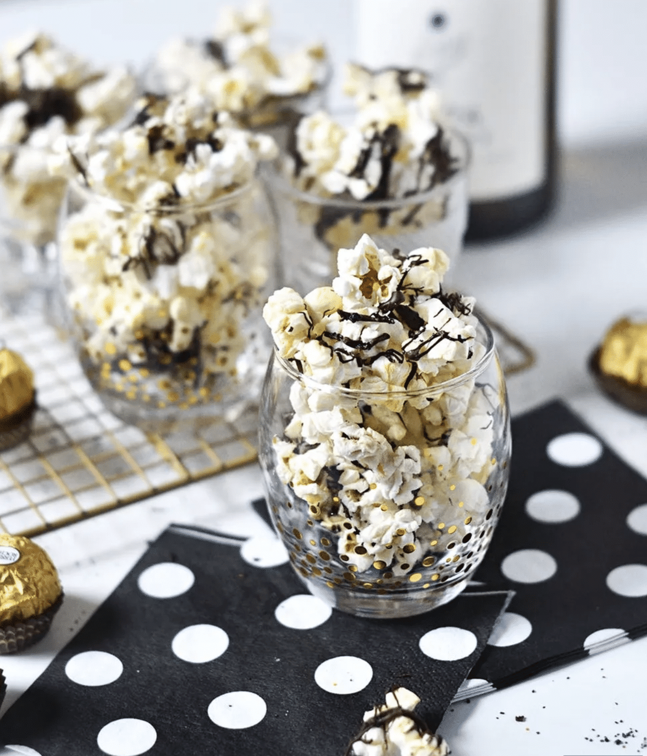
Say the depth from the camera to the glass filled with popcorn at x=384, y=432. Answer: 529 millimetres
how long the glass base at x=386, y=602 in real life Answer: 51 millimetres
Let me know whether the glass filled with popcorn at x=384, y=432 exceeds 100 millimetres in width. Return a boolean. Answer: false
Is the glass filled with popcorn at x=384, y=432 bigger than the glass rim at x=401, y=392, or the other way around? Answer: the glass filled with popcorn
